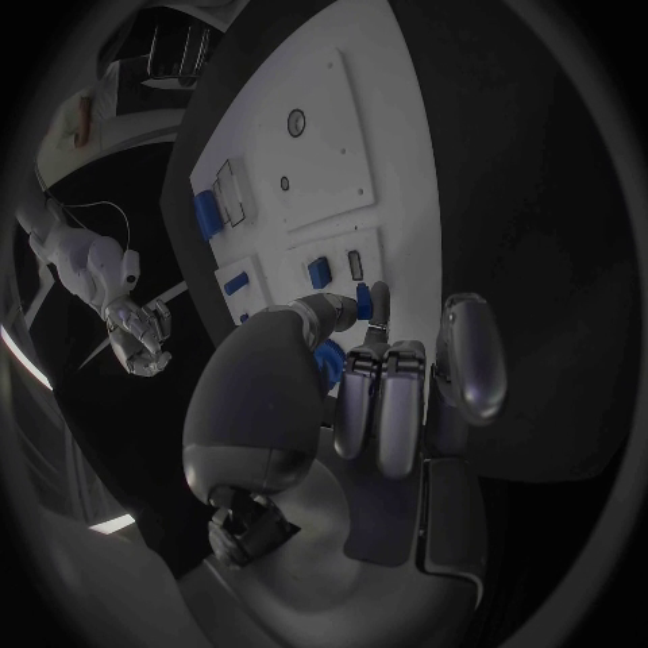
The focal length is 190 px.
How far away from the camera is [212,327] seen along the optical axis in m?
0.506

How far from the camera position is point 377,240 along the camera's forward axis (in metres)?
0.139

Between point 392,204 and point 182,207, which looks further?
point 182,207

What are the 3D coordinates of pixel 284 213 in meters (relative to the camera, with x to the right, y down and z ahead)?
(-0.045, -0.092, 0.176)

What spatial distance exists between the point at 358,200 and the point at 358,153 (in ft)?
0.099

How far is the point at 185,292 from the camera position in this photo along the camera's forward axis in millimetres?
1121

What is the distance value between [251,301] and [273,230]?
0.356ft

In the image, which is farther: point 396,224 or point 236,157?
point 236,157

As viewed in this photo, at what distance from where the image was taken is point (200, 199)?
0.214m

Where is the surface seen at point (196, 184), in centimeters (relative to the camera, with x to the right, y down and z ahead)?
(-24.0, -20.5, 24.8)

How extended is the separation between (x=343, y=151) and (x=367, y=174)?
0.026 metres

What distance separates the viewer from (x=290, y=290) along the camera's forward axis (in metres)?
0.230

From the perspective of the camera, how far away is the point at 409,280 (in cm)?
14.6

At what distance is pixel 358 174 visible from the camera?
12.2cm

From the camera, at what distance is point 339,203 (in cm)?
14.1

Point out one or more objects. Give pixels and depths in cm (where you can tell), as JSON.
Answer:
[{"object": "peg", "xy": [362, 296]}, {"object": "board", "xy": [319, 150], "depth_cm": 12.7}]

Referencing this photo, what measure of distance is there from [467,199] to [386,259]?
78mm

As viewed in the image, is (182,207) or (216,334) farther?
(216,334)
